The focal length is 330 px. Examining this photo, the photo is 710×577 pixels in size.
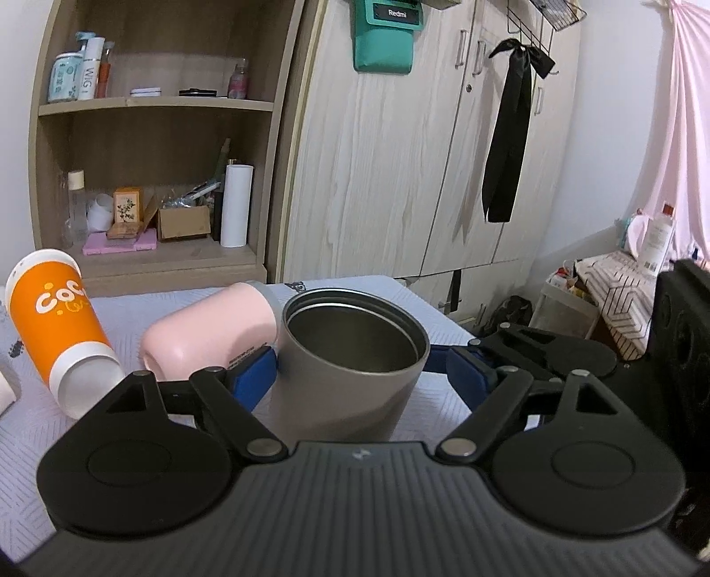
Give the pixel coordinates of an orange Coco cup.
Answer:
[58, 337]

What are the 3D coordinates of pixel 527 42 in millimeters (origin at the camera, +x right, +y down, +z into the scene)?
(505, -693, 713)

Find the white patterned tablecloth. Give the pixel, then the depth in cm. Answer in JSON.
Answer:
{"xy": [435, 400], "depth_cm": 26.3}

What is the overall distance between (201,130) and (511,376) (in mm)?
852

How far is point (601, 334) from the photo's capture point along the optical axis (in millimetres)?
670

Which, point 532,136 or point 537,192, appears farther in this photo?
point 537,192

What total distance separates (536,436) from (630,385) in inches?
4.23

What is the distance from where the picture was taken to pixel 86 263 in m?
0.475

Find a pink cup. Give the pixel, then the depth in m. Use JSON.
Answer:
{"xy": [209, 333], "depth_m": 0.208}

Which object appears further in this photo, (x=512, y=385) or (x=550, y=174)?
(x=550, y=174)

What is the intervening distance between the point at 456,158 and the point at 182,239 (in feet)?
2.186

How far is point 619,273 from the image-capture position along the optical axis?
51.6 centimetres

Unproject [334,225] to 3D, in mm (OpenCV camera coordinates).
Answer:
(-47, -97, 651)

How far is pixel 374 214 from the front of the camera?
0.693 meters

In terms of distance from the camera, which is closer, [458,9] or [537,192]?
[458,9]

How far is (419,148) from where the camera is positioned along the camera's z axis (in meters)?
0.678

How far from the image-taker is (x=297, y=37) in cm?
49.6

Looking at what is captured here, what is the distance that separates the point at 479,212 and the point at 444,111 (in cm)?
32.9

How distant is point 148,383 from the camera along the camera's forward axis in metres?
0.081

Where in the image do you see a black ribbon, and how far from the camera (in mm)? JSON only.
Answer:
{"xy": [506, 133], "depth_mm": 675}

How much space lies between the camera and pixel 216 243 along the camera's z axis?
2.229 feet
